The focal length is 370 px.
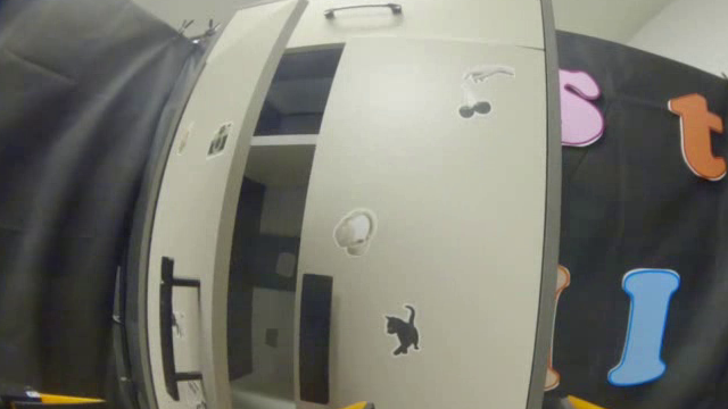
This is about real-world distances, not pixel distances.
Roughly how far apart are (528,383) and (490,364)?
0.050 m

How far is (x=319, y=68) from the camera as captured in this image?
551 millimetres

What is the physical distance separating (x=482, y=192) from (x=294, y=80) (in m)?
0.410

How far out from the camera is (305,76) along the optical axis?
58.1 centimetres

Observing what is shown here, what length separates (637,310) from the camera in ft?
2.036

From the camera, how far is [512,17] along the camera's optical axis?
43.4 centimetres

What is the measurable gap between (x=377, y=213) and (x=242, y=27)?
444 mm

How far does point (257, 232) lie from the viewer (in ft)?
2.510

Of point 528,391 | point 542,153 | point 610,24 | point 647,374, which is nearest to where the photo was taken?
point 528,391

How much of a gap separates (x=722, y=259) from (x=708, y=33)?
1.124 meters

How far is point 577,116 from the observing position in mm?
717

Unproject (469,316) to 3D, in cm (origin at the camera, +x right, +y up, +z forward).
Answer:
(10.3, -12.7, 34.0)

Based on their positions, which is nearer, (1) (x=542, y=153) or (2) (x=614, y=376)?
(1) (x=542, y=153)

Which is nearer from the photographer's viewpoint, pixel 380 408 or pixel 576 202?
pixel 380 408

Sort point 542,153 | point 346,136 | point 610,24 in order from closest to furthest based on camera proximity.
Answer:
point 542,153 < point 346,136 < point 610,24

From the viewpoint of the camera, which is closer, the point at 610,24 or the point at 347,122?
the point at 347,122

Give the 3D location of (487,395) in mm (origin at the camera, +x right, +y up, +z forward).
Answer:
(119, -225, 316)

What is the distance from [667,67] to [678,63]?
0.062 metres

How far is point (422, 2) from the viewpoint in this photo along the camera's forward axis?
1.554 ft

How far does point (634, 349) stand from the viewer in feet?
1.997

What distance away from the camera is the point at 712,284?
569 millimetres

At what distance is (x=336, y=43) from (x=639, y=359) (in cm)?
95.6

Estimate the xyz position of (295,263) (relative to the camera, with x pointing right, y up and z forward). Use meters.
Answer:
(-0.146, -0.132, 0.749)
